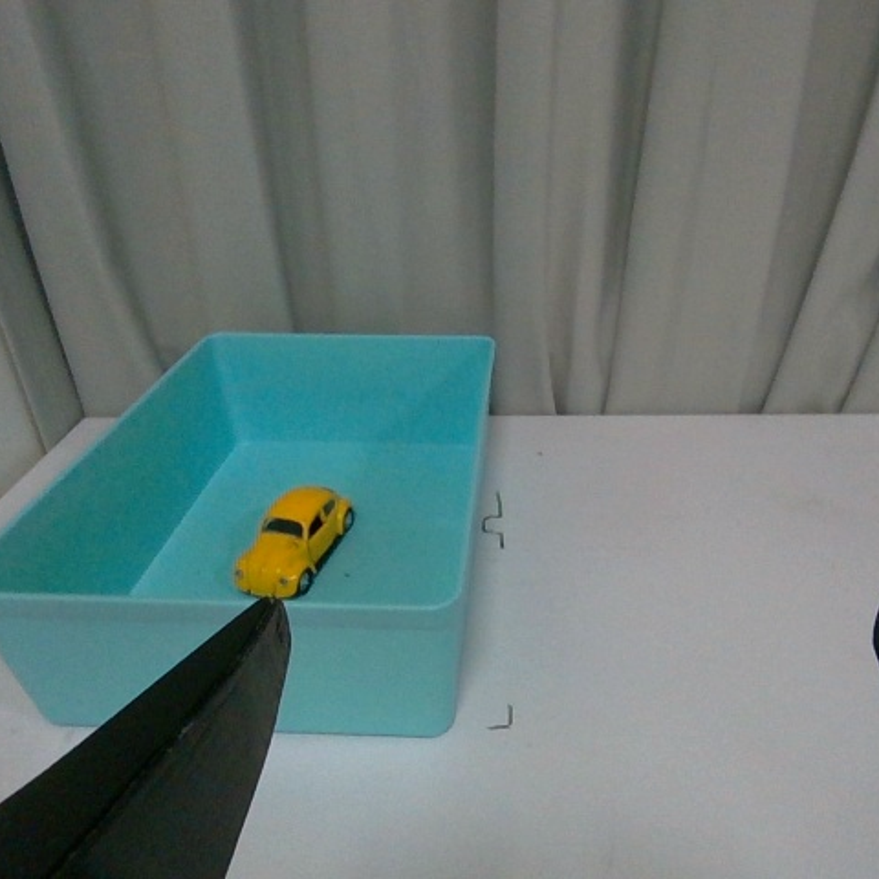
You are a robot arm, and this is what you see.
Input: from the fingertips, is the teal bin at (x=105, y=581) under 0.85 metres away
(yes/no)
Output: yes
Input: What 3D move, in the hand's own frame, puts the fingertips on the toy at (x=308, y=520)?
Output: left 0.133 metres, down 0.201 metres and forward 0.302 metres
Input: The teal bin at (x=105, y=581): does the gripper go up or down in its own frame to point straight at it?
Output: down
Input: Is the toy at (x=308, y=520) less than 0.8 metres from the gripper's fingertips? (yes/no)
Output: yes
